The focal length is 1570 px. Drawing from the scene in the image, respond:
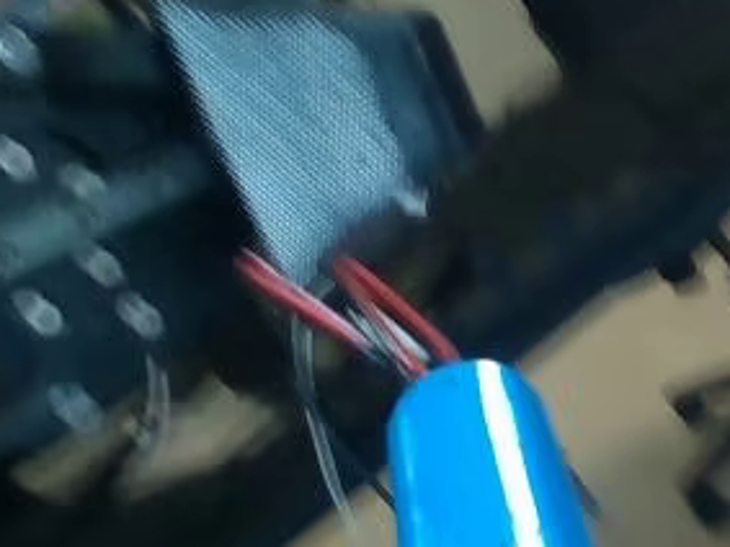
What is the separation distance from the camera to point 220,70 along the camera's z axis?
0.28 m

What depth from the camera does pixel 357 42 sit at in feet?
0.96

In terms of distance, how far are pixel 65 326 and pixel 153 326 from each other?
1.5cm

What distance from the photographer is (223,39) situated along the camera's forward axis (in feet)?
0.92

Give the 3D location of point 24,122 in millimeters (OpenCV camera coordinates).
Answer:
(-57, -25, 269)

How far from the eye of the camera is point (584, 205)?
1.18 meters

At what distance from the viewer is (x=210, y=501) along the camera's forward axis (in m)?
1.08

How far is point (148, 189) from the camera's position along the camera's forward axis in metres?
0.27

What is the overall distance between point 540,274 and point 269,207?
0.84 metres

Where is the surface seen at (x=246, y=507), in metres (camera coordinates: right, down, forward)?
(-0.079, 0.156, 1.052)

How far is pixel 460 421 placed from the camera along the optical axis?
0.14m

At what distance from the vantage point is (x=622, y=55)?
1.52 m

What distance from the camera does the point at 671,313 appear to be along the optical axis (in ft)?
9.25

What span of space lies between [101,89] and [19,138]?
0.02 m

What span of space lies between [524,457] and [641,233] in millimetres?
993

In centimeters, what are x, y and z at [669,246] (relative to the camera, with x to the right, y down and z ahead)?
(21.7, -2.0, 111.1)
